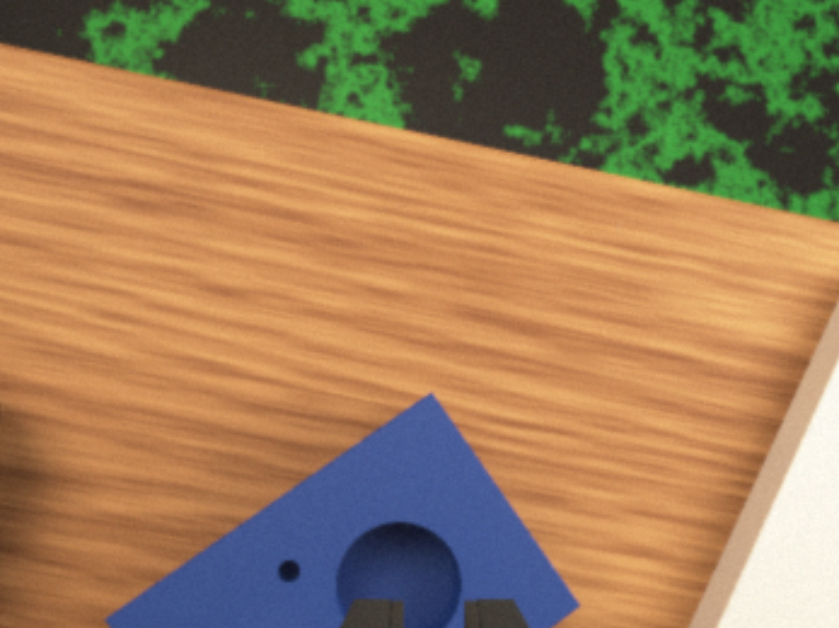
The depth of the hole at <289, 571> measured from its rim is 0.3 in.
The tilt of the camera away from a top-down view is 9°.
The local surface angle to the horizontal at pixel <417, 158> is 0°.
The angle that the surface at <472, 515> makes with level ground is 0°.
